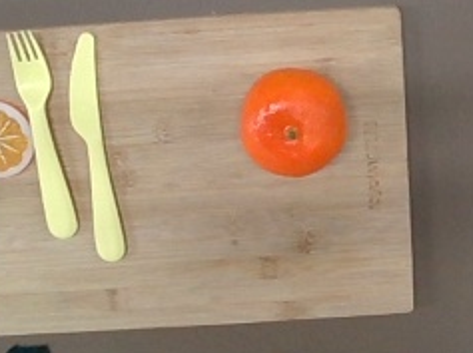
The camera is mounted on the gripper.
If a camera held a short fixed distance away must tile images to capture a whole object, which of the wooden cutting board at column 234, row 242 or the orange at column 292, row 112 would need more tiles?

the wooden cutting board

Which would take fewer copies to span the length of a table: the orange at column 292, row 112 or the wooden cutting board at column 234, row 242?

the wooden cutting board

